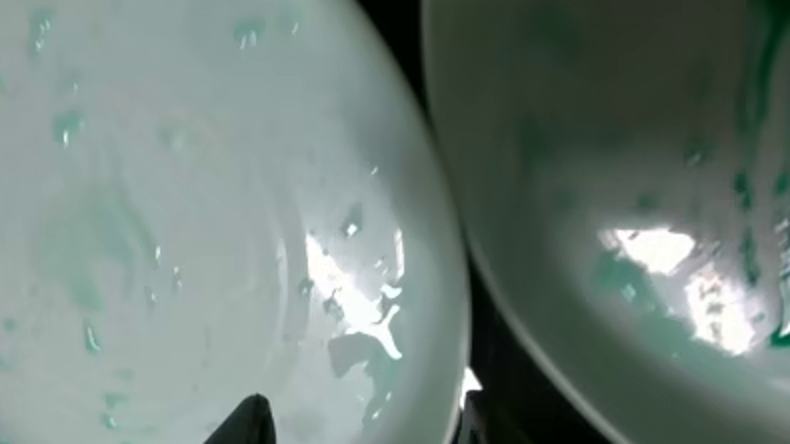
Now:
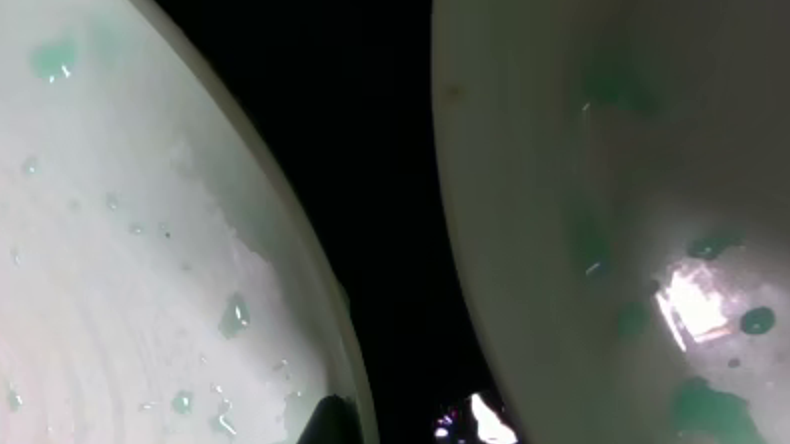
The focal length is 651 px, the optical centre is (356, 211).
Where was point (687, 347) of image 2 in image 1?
[600, 228]
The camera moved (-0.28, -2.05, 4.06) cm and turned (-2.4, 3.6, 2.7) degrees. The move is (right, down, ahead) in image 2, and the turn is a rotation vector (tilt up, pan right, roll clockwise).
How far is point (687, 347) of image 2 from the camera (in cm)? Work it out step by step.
In image 1: (600, 228)
Lens distortion: small
Corrected for the turn = (600, 228) rotated by (2.4, -3.6, -2.7) degrees = (554, 190)
Disparity in y = 190 - 347 = -157 px
Pixels from centre = 190 - 211 = -21 px
Depth = (focal length · move down - pixels from centre · move ahead) / disparity = (651 · (-2.05) - (-21) · 4.06) / (-157) = (-1334.55 - (-85.26)) / (-157) = -1249.29 / (-157) = 8.0 cm
